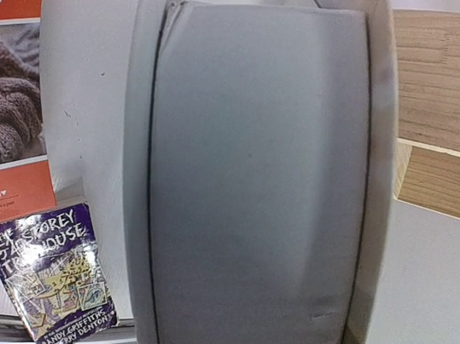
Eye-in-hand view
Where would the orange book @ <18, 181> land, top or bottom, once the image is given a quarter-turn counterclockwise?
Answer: bottom
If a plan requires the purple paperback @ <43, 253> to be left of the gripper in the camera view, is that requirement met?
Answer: yes
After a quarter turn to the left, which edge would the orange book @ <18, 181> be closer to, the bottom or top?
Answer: bottom
